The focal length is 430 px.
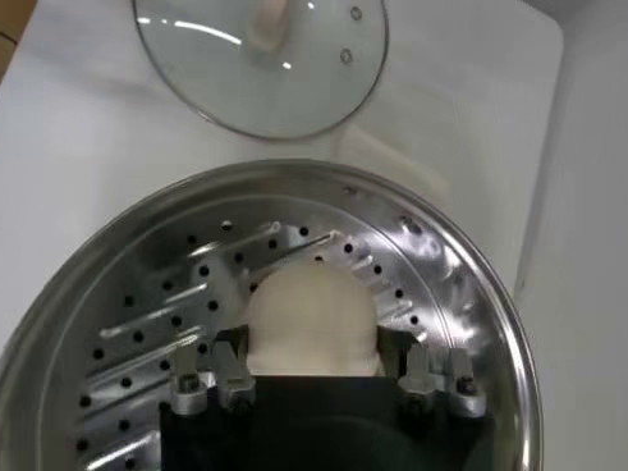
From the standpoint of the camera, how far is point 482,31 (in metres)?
0.567

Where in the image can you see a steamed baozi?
(310,314)

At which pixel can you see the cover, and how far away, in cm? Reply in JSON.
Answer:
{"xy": [260, 58], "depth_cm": 46.2}

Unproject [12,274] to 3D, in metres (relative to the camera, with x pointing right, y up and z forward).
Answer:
(-0.273, -0.035, 0.367)

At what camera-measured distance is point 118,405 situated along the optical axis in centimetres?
25.0

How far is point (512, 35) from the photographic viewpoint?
58.3 centimetres

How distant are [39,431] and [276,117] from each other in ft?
1.158

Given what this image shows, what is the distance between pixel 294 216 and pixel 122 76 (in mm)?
258

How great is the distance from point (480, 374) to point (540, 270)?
302 millimetres

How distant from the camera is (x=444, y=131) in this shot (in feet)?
1.746

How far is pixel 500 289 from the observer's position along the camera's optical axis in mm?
265

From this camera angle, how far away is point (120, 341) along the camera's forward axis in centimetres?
25.4

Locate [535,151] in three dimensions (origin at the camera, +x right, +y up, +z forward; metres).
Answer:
(0.293, 0.111, 0.577)

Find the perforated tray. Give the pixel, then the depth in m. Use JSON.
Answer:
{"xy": [149, 346], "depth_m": 0.259}

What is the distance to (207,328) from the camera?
272mm

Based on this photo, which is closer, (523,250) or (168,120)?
(168,120)

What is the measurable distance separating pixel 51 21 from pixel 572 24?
2.218 feet

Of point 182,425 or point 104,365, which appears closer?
point 182,425

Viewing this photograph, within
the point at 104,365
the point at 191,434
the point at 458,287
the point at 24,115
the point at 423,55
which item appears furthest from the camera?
the point at 423,55

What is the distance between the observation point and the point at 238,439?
13.1 centimetres
